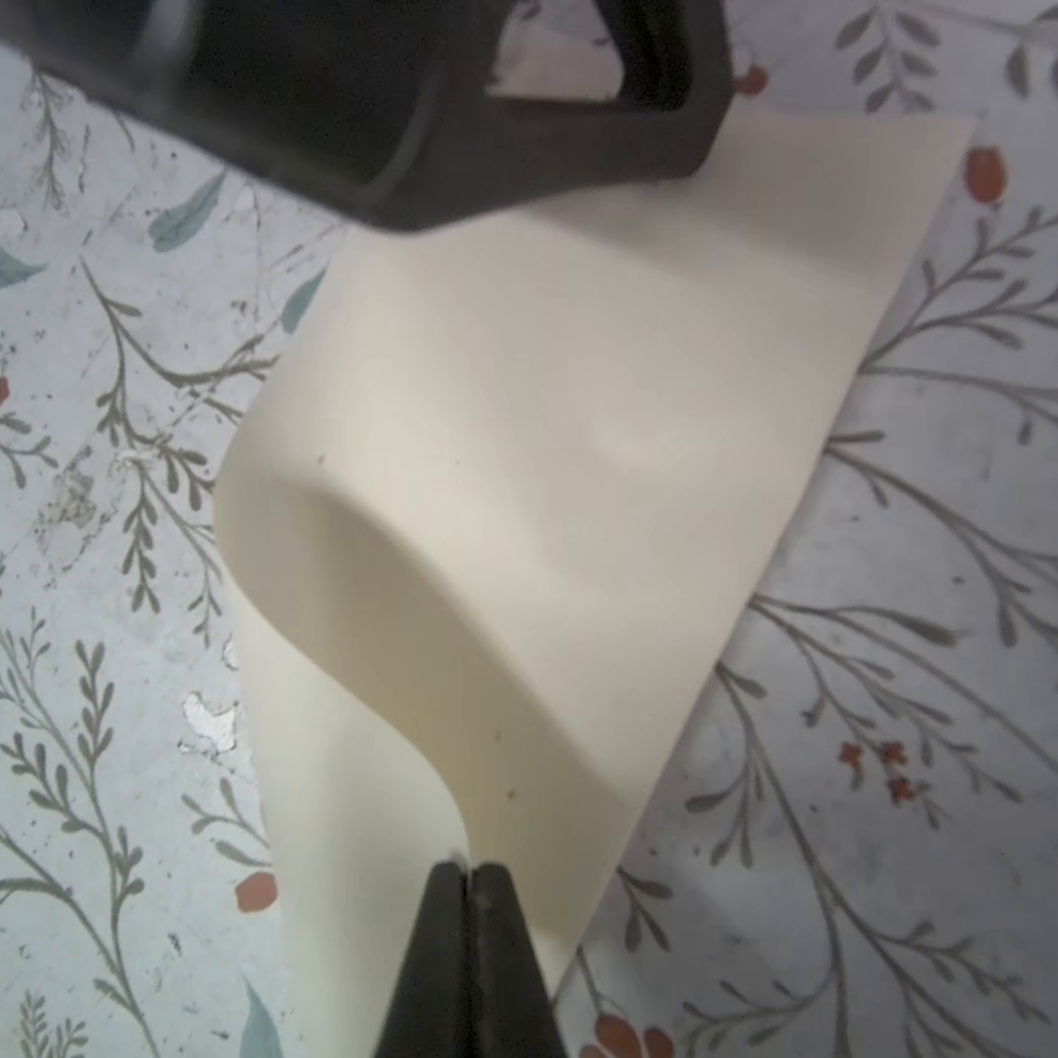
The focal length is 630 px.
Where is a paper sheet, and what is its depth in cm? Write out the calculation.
Position in the image: (524, 449)
Edge pixels: (245, 420), (716, 655)
Size in pixels = sqrt((716 - 245)**2 + (655 - 420)**2) = 526 px
Real size ~ 10.7 cm
Depth = focal length * real size / size in pixels = 630 * 10.7 / 526 = 12.8 cm
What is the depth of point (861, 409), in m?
0.109
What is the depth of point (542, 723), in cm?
11.7
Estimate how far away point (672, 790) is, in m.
0.112
